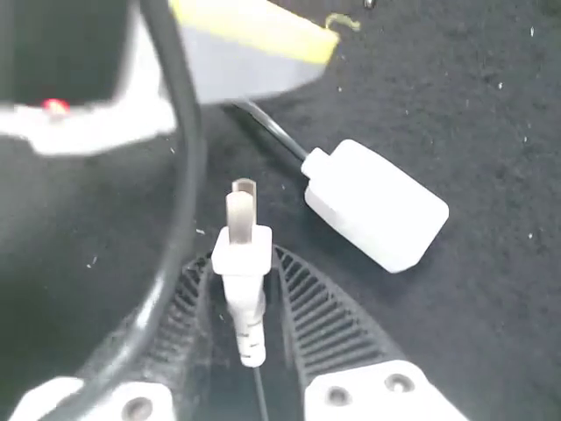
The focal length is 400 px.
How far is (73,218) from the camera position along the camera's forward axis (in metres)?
0.16

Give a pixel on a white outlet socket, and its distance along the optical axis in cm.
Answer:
(377, 206), 14.4 cm

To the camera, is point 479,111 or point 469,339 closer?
point 469,339

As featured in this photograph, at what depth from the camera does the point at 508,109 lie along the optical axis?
7.20 inches

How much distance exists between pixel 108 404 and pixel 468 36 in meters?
0.21

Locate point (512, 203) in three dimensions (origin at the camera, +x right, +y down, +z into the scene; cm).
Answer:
(9.9, 0.0, 16.8)

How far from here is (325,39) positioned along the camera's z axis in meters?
0.11

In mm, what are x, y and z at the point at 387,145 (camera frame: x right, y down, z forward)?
(49, -26, 175)

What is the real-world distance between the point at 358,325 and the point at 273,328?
5.9cm

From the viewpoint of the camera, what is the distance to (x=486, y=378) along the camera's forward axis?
0.475ft

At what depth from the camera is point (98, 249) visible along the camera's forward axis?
156 mm

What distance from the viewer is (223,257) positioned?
0.11m

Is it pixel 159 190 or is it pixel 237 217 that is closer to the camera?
pixel 237 217

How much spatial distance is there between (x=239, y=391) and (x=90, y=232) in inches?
3.29

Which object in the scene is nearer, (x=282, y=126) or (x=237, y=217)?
(x=237, y=217)

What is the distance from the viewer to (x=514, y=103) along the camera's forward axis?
0.604ft

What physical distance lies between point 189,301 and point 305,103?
0.11 metres

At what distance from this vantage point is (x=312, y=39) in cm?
10.4

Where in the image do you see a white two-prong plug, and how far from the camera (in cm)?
(238, 254), 10.8 cm
